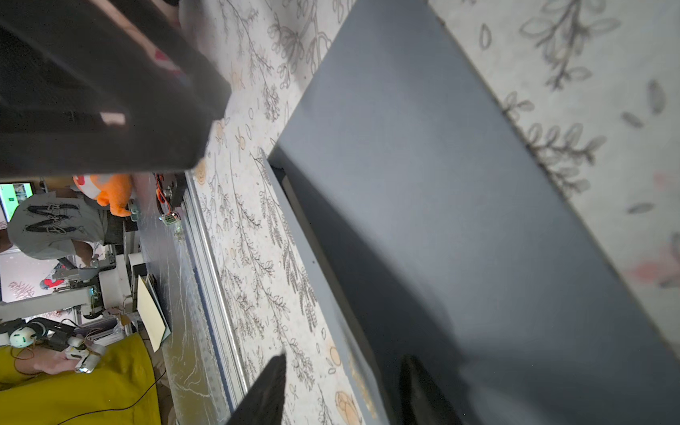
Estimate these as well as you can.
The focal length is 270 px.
From the camera's viewpoint, the closer of the envelope at 460,163 and pixel 313,0 is the envelope at 460,163.
Taking depth into account, pixel 474,77 and the envelope at 460,163 are 2.2 centimeters apart.
Depth-wise, of pixel 315,407 and pixel 532,192, the nearer is pixel 532,192.
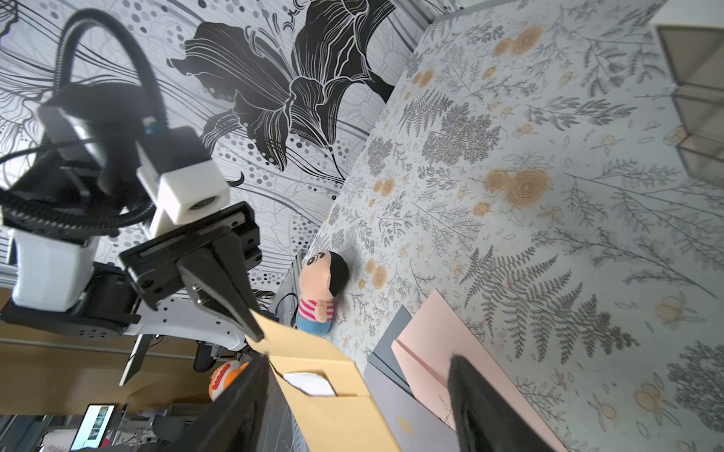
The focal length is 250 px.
From the camera's viewpoint, the closer of pixel 335,70 and pixel 619,254 is pixel 619,254.
Taking depth into account, pixel 300,19 and pixel 641,393 are 77.5 centimeters apart.
Depth-wise, of pixel 641,393 and pixel 557,327, the nearer is pixel 641,393.
